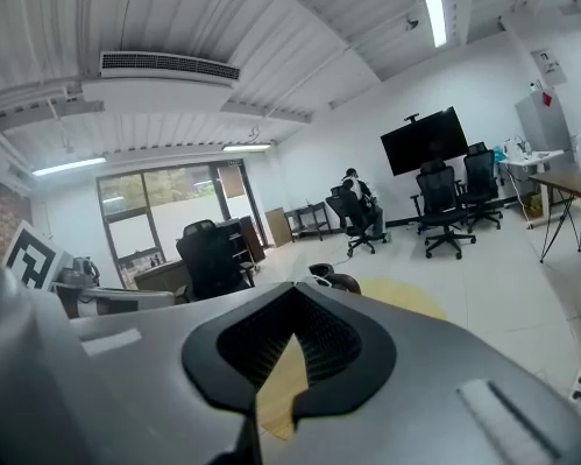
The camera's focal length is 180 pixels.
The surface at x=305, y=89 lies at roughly 245 centimetres from the camera.
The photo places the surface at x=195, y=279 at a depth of 153 centimetres.
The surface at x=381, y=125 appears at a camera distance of 263 centimetres.
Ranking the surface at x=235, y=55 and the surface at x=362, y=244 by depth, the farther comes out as the surface at x=362, y=244.
